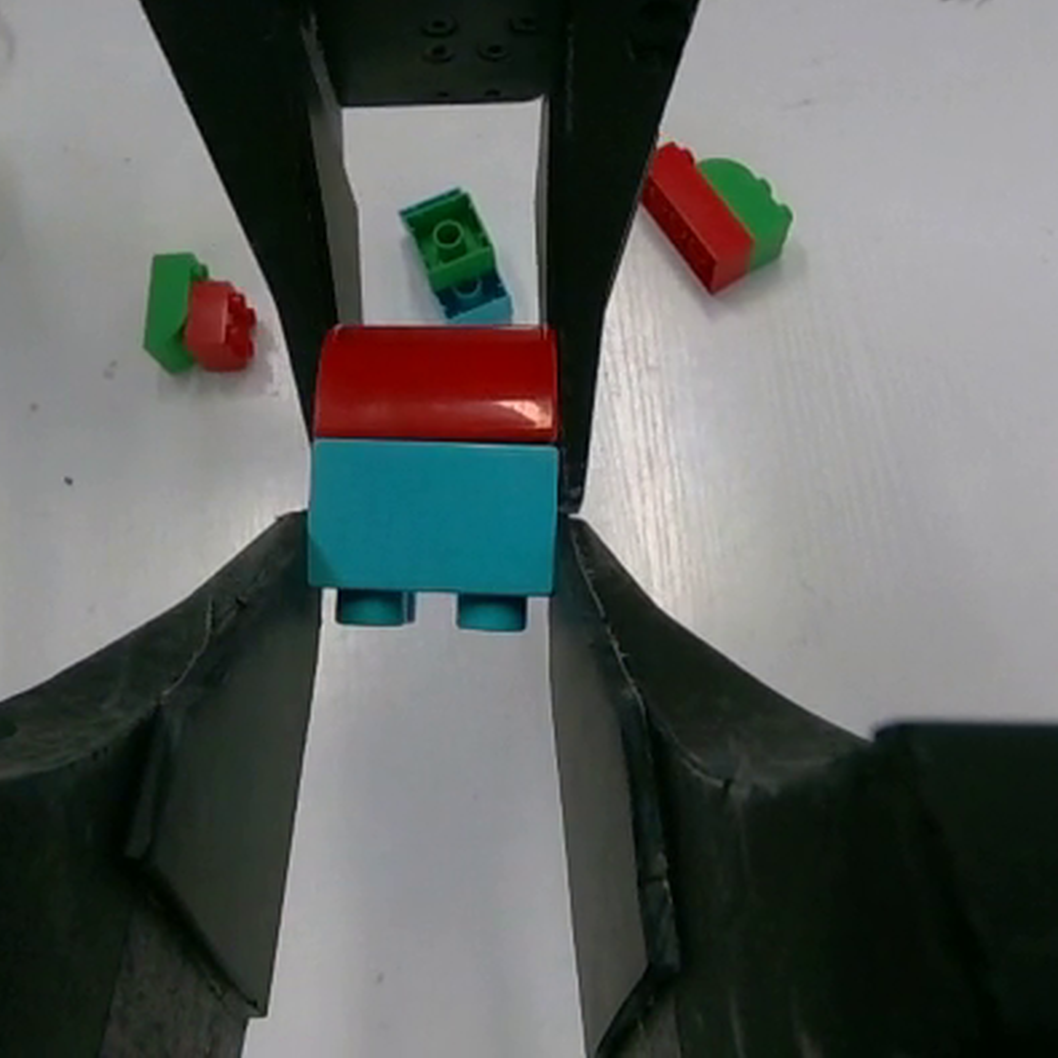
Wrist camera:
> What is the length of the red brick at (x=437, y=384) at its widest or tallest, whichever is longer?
0.031 meters
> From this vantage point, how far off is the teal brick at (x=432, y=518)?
0.132 meters
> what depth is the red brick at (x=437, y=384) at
0.137 meters
